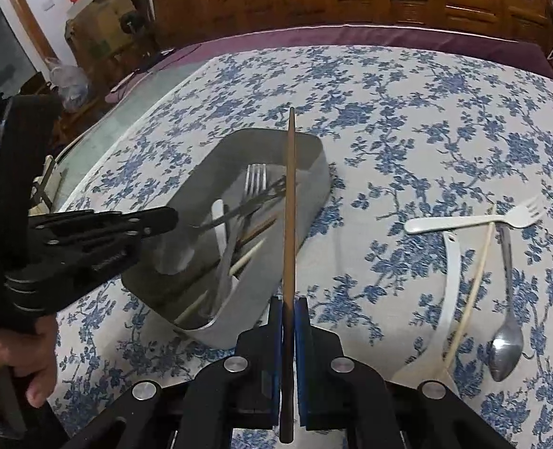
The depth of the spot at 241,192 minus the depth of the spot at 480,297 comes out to 14cm.
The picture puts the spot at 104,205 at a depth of 42cm.
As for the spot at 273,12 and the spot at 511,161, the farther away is the spot at 273,12.
